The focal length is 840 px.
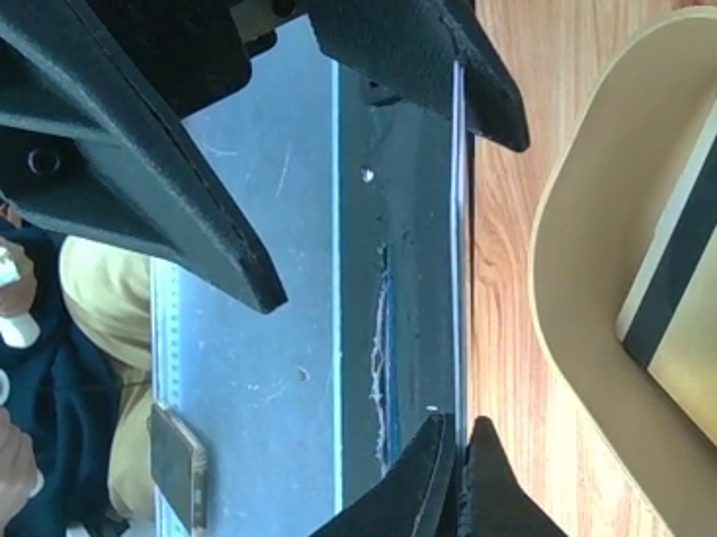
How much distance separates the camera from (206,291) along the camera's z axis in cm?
68.2

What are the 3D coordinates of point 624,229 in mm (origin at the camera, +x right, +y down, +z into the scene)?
(75, -11, 230)

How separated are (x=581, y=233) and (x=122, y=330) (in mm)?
788

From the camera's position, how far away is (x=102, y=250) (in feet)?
2.905

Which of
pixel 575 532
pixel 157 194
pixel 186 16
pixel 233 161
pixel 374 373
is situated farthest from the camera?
pixel 233 161

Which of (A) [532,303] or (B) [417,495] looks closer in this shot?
(B) [417,495]

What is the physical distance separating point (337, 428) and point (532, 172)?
205 mm

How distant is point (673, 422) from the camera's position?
208 mm

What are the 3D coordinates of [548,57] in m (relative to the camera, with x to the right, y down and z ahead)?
(0.067, -0.074, 0.295)

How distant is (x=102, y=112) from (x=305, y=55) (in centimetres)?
37.0

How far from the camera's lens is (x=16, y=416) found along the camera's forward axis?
1.105m

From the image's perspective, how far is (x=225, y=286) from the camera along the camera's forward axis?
0.144 m

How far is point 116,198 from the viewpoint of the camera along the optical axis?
0.172 m

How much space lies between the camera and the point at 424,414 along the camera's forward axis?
37.0 centimetres

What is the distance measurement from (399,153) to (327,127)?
0.084 meters

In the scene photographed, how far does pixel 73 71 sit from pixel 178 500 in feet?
2.076

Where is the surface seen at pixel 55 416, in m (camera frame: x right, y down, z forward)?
(-0.373, 0.188, 1.115)

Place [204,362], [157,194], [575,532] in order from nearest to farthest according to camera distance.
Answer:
1. [157,194]
2. [575,532]
3. [204,362]

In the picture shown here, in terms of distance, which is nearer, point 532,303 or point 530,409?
point 532,303

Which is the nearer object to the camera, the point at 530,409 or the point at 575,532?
the point at 575,532

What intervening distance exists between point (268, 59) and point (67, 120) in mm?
409

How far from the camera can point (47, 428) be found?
1110mm

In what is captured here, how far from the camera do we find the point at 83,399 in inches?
43.75
